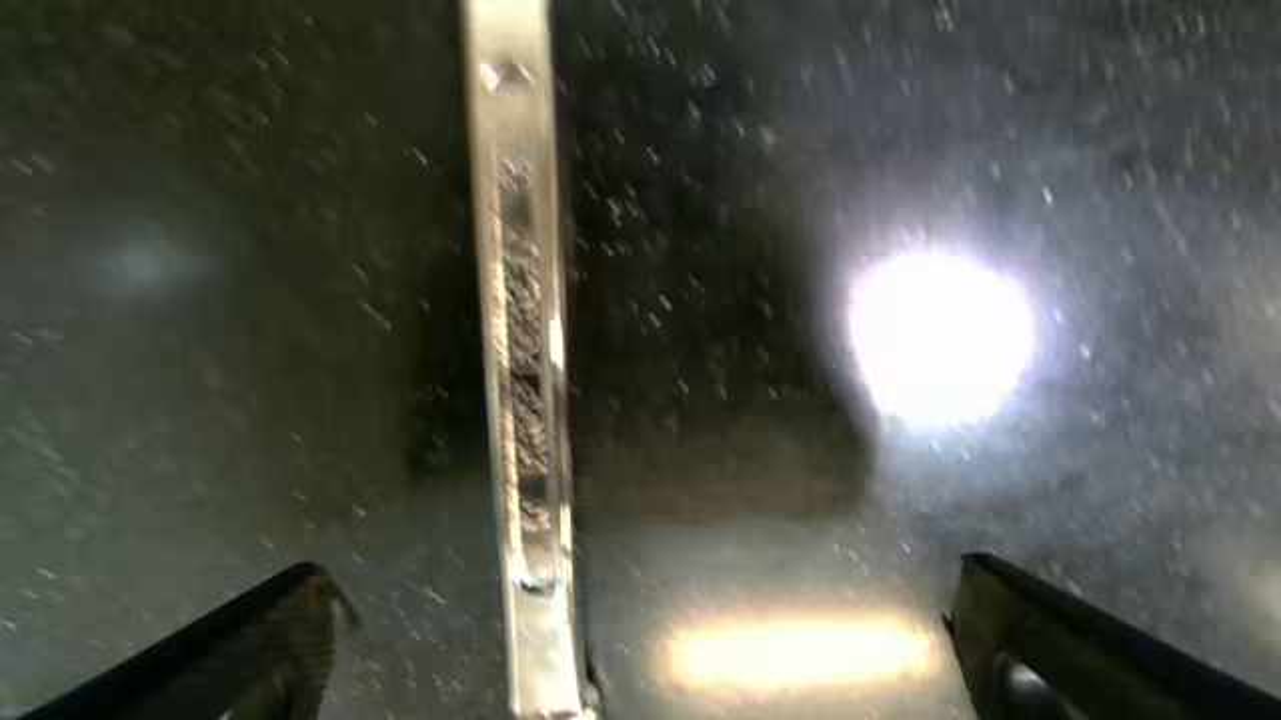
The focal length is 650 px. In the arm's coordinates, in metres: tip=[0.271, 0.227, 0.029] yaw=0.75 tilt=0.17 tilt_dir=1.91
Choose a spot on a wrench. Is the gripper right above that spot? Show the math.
Wrench: at (519, 361)
Going straight down, the gripper lands at: (627, 510)
Error right in the picture ≈ -0.019 m
Error up in the picture ≈ 0.030 m
Picture right, in the arm's axes = (cos(yaw), sin(yaw)) = (cos(0.75), sin(0.75)) = (0.732, 0.682)
Picture up, in the arm's axes = (-sin(yaw), cos(yaw)) = (-0.682, 0.732)
Move = error right · picture right + error up · picture up = -0.019 · (0.732, 0.682) + 0.030 · (-0.682, 0.732) = (-0.034, 0.009) m
Target = tip + move = (0.271, 0.227) + (-0.034, 0.009) = (0.237, 0.236) m
Distance to move = √((-0.034)² + 0.009²) = 0.035 m
Lined up (within 0.02 m)? 0.035 ≥ 0.02, so no
